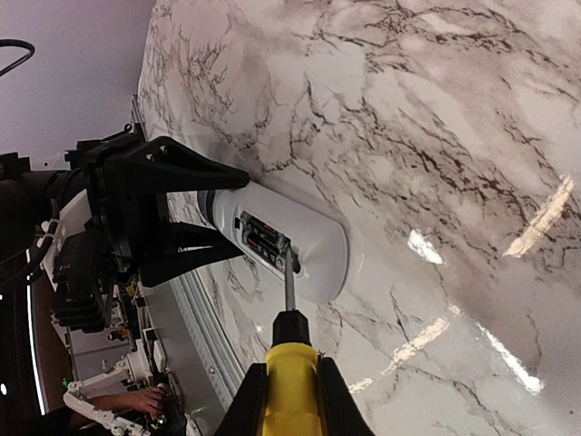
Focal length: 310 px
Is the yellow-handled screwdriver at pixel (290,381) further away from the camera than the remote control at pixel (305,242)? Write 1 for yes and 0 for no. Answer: 0
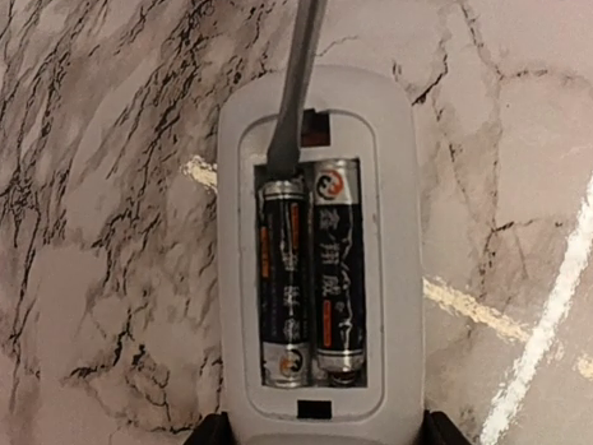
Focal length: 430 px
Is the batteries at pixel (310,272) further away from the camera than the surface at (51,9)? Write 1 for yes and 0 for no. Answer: 0
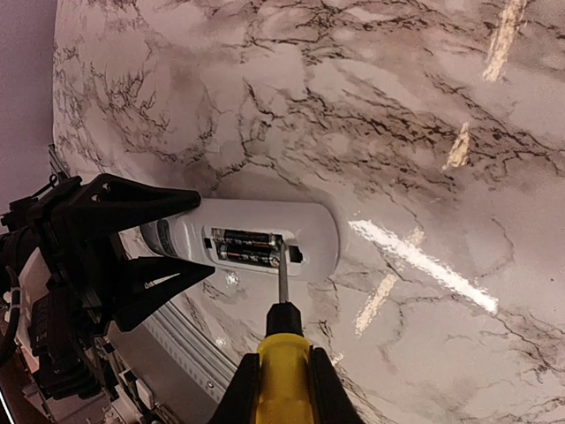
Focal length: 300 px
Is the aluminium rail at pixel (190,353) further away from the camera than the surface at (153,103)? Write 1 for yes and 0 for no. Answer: 1
